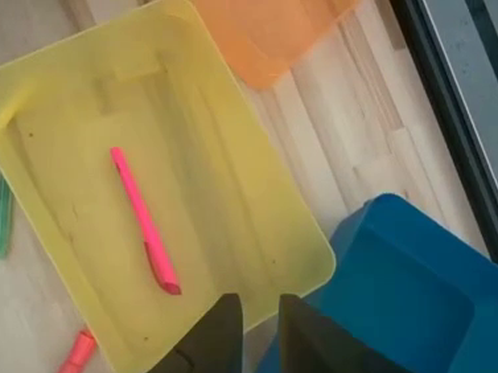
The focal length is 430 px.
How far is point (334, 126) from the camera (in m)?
0.42
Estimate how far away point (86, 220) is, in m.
0.37
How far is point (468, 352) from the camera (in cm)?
41.1
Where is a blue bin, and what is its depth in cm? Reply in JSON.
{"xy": [418, 294], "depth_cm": 41.9}
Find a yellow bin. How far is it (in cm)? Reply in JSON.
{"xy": [130, 86], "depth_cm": 38.6}
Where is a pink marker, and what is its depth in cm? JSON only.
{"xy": [156, 254], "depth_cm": 36.6}
